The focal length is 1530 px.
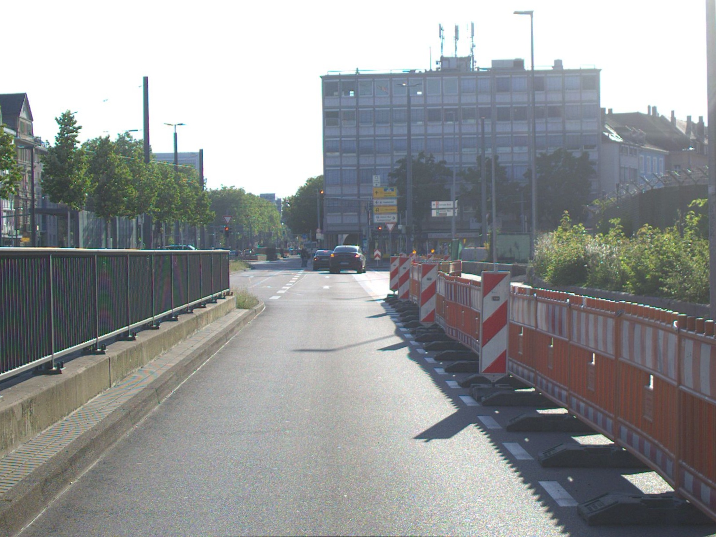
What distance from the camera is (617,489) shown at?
9.65 meters

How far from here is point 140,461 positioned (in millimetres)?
10820

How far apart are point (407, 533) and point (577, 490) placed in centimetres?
185

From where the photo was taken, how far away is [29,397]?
10.5 m

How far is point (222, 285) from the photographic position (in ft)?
95.4

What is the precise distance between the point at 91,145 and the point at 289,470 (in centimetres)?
4002

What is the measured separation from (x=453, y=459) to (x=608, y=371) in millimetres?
1404

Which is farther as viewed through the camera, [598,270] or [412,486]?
[598,270]

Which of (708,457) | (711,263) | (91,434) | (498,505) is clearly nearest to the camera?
(708,457)

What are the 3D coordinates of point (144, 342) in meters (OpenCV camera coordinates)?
(-2.35, 0.81, 16.87)

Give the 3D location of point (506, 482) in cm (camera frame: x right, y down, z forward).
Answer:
(95, 136, 987)

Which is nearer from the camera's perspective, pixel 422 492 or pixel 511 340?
pixel 422 492

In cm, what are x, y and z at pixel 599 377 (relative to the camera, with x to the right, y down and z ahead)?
(186, 83, 1187)

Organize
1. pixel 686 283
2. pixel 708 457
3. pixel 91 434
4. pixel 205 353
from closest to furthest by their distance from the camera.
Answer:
pixel 708 457, pixel 91 434, pixel 205 353, pixel 686 283

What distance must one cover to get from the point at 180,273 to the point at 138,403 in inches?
333

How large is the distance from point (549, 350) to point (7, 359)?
6.31 metres

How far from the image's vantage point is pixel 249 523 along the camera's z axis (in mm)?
8371

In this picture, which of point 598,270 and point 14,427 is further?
point 598,270

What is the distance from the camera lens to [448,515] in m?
8.72

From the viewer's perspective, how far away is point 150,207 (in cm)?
6912

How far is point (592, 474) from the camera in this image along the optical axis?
10.3 metres

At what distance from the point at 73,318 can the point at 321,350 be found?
9.99 meters

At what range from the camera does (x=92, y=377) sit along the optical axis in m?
12.6
